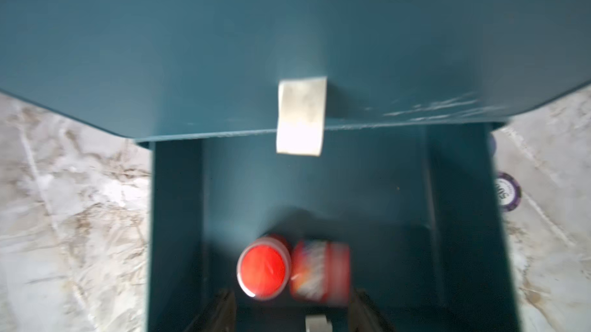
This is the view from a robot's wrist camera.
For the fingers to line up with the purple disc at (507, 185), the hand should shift 0.23m to the right.
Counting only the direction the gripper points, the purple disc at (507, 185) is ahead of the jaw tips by 0.14m.
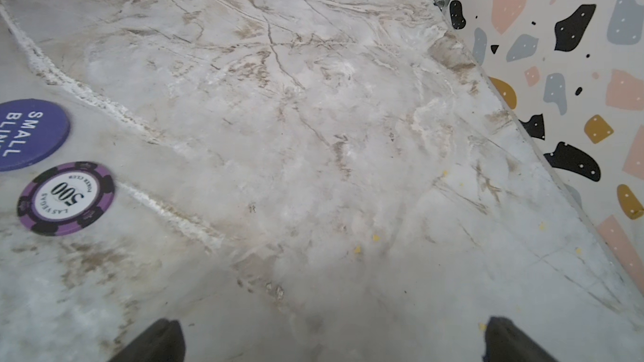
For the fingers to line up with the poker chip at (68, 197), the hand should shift 0.14m to the left.
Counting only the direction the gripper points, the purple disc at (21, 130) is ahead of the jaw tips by 0.10m.
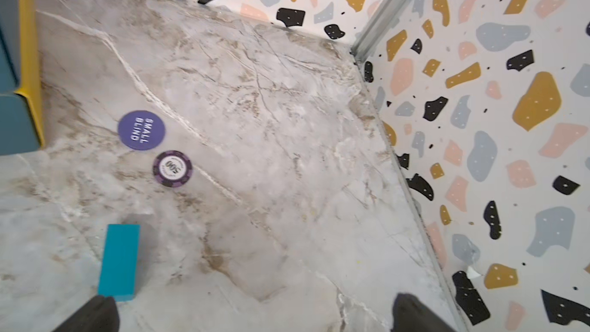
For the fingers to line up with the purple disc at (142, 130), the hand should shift 0.12m to the left.
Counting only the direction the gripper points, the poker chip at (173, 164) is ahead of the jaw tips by 0.20m.
